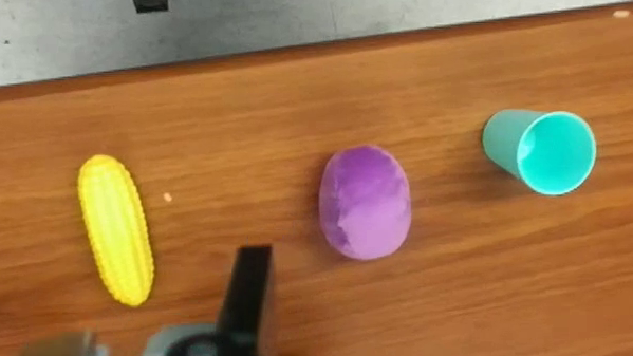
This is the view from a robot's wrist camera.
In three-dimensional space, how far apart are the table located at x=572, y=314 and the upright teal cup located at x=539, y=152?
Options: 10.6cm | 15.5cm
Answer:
15.5cm
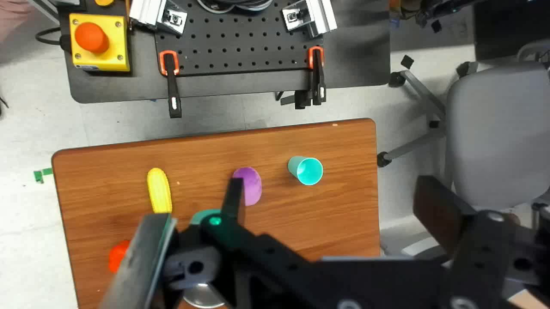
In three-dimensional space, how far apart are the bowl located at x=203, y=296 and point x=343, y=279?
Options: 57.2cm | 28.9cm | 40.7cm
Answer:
57.2cm
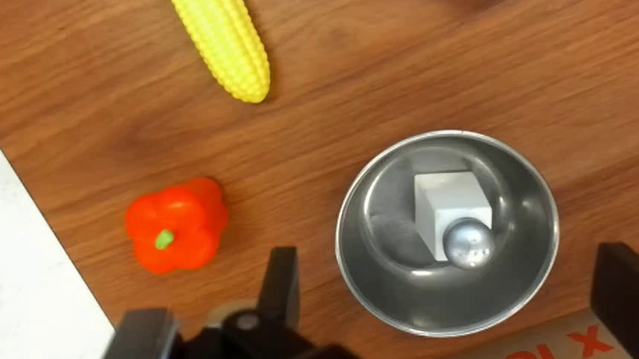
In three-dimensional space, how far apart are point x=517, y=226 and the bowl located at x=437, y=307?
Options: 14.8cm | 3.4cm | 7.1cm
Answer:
7.1cm
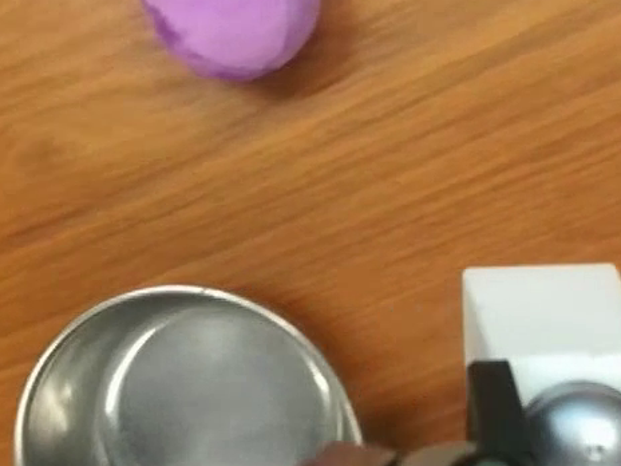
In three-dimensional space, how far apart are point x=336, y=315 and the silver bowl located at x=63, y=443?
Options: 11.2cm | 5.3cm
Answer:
11.2cm
